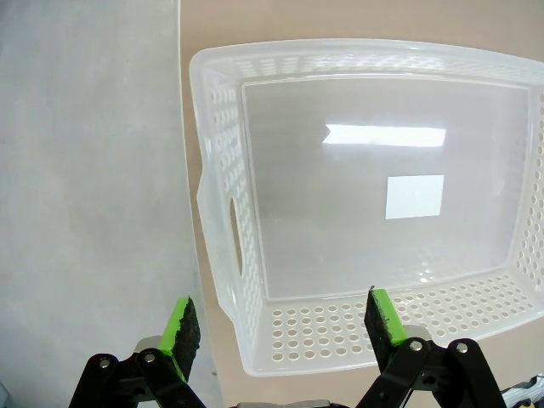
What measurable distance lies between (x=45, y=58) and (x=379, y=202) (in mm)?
1025

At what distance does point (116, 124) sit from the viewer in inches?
30.14

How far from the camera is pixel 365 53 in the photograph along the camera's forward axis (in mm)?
134

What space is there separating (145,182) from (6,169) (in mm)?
614

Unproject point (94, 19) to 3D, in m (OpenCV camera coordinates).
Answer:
(-0.503, -0.538, 0.653)

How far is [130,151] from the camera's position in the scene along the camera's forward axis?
79.1cm

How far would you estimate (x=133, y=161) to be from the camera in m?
0.803

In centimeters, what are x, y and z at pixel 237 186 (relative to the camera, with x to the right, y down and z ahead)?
(-2.2, -1.4, 19.5)

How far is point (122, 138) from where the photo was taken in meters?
0.779

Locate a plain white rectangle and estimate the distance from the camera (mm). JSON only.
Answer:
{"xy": [414, 195], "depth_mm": 230}

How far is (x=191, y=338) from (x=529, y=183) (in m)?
0.308

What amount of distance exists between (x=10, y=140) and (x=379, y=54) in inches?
46.13

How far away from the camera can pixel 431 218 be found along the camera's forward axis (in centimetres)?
23.7

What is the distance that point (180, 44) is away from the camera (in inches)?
7.57

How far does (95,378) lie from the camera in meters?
0.079

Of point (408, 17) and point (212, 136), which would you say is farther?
point (408, 17)

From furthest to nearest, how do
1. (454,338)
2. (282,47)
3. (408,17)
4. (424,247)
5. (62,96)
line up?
1. (62,96)
2. (424,247)
3. (454,338)
4. (408,17)
5. (282,47)

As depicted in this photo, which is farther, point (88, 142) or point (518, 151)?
point (88, 142)
